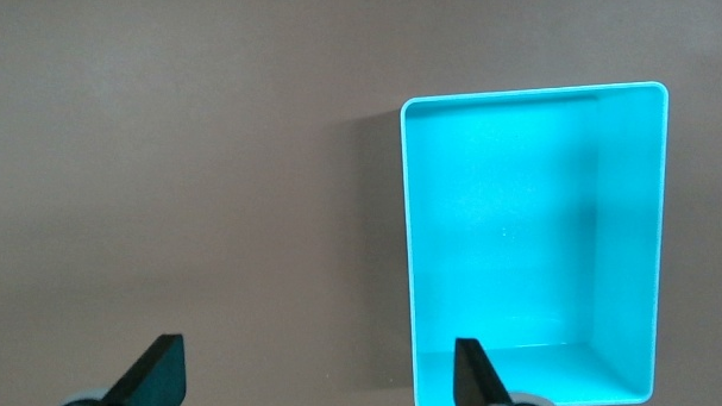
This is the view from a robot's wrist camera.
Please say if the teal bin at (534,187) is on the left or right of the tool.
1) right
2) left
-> 1)
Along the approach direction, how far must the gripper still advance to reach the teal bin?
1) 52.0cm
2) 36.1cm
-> 2)
